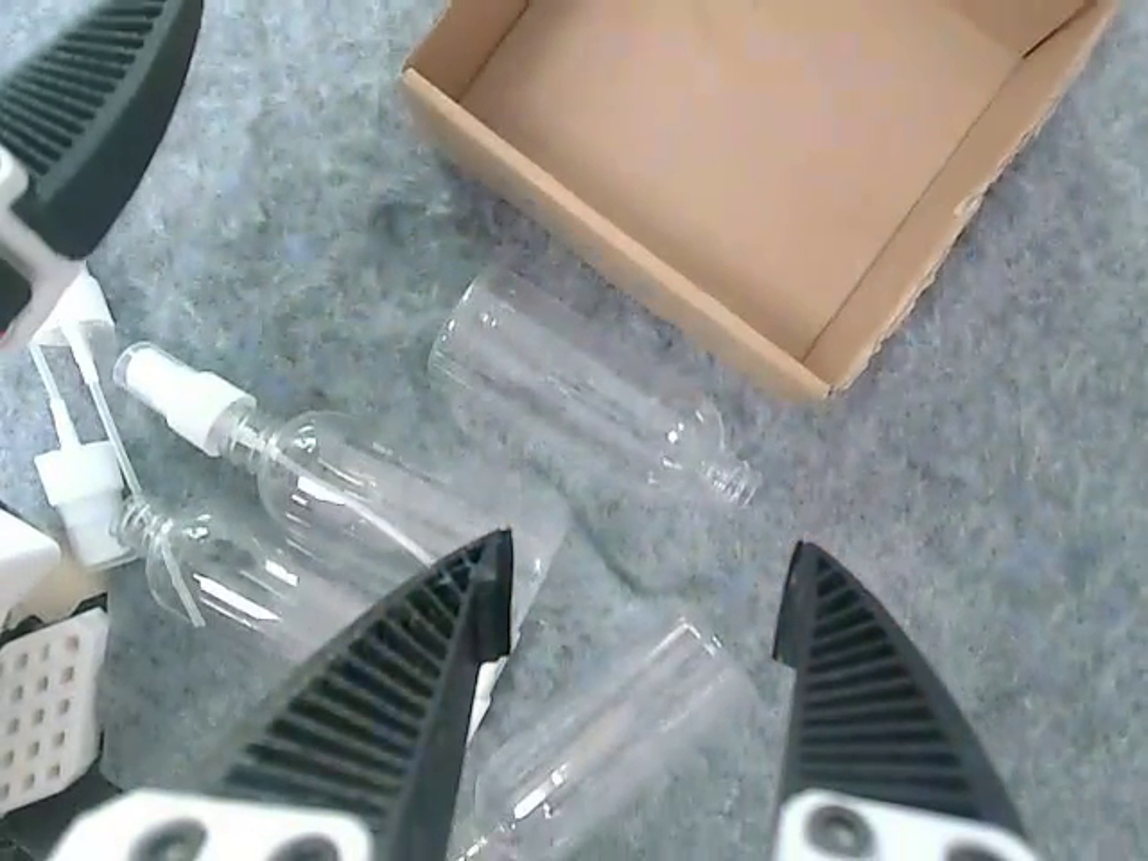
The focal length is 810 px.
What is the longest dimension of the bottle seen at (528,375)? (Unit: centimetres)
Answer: 12.3 centimetres.
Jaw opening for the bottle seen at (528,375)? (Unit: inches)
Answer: 1.8 inches.
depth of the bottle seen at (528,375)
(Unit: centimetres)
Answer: 28.3 centimetres.
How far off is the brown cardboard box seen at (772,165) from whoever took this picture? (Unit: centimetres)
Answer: 28.2 centimetres.
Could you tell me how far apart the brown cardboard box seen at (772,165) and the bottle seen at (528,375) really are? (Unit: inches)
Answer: 4.4 inches.
